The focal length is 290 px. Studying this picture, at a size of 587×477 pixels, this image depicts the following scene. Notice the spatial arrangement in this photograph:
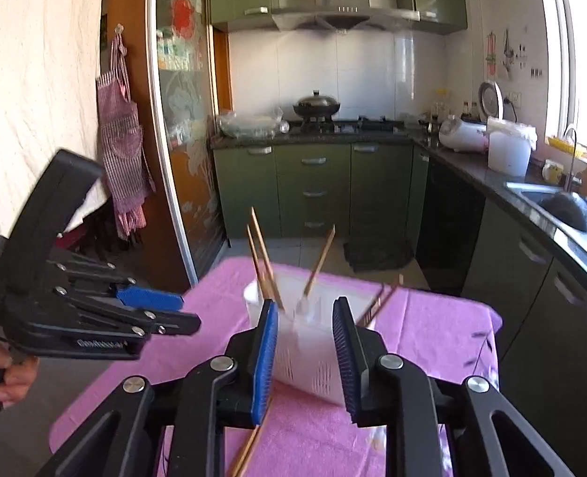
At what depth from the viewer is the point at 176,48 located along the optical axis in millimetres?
1193

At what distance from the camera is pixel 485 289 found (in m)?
0.86

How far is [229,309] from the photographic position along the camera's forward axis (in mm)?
521

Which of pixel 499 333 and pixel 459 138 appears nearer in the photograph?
pixel 499 333

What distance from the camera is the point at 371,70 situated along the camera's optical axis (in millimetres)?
1888

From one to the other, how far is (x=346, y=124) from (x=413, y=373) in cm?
201.0

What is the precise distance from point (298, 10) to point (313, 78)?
634mm

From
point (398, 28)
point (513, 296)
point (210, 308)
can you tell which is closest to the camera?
point (210, 308)

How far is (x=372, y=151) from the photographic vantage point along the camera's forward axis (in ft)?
5.50

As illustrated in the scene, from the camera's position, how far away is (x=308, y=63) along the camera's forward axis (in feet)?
6.25

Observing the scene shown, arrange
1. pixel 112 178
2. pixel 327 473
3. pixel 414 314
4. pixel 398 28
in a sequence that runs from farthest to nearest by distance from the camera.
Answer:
1. pixel 398 28
2. pixel 112 178
3. pixel 414 314
4. pixel 327 473

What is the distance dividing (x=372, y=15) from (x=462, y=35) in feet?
2.39

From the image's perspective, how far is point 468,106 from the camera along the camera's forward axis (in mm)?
1544

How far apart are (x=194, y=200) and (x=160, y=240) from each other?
0.984ft

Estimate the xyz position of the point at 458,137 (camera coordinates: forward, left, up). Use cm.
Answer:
(120.2, -81.7, 50.6)

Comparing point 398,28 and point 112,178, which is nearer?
point 112,178

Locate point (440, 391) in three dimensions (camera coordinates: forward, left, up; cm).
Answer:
(7.1, -4.4, -4.7)

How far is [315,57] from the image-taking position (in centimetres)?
187.7

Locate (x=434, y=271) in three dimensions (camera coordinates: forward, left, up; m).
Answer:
(1.397, -0.745, -0.173)

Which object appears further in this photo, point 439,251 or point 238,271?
point 439,251

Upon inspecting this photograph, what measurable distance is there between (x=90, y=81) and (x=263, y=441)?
1.50 m

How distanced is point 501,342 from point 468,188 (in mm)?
602

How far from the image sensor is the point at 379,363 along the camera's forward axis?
0.266ft
